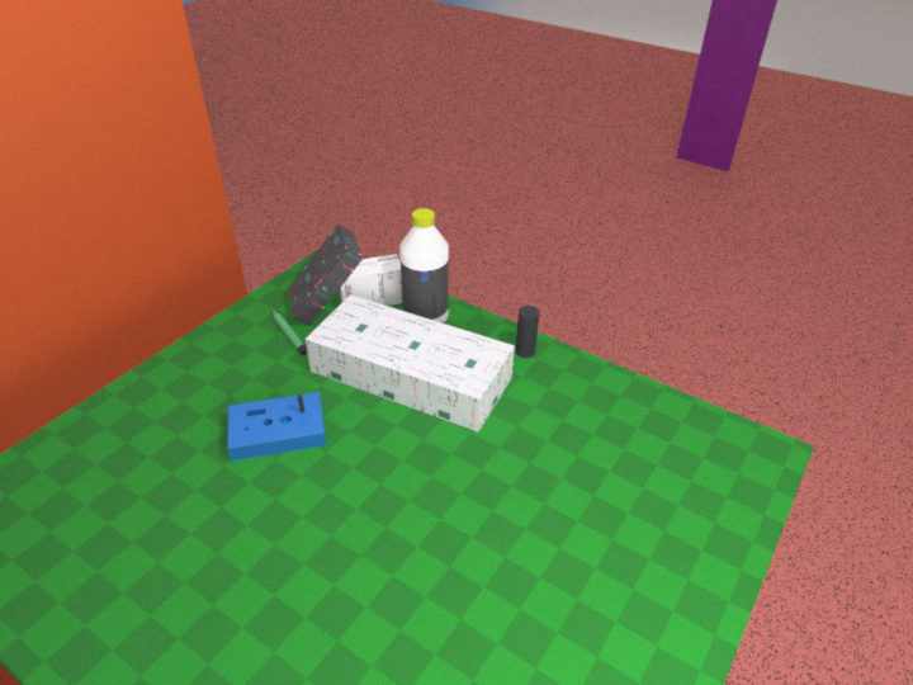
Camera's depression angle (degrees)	40°
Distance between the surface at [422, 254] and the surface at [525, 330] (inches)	6.8 inches
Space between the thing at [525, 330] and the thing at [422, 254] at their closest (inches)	4.7 inches
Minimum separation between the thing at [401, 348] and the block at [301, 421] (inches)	1.8 inches
